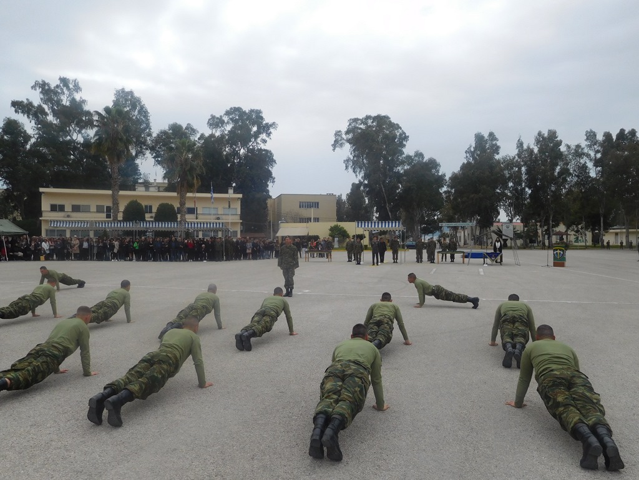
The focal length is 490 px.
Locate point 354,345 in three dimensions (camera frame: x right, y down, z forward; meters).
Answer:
(0.37, 1.14, 5.27)

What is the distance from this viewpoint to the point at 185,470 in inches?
161

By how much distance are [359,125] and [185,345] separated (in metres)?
66.9

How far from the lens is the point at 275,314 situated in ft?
29.2

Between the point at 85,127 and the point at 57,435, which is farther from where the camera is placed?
the point at 85,127

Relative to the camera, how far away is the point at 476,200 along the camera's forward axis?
6731 centimetres

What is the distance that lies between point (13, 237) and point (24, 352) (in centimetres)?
3475

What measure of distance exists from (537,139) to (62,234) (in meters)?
63.4

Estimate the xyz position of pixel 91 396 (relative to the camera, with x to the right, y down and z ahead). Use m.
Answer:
(-2.79, 1.91, 5.97)

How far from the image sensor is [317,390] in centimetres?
618

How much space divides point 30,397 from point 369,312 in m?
5.00

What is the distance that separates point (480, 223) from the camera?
2712 inches

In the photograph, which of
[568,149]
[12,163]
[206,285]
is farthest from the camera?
[568,149]

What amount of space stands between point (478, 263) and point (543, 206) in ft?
134

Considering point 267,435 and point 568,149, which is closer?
point 267,435

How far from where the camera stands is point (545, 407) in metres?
5.33

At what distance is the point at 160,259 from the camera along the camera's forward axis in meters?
35.4

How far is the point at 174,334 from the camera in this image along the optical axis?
5988 millimetres

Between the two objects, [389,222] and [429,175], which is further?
[429,175]

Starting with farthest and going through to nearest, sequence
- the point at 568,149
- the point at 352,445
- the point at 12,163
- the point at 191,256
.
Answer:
1. the point at 568,149
2. the point at 12,163
3. the point at 191,256
4. the point at 352,445

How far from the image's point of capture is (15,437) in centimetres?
475

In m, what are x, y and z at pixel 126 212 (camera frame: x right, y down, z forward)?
(-20.54, -2.89, 51.94)

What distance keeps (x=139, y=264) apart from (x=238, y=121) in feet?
156
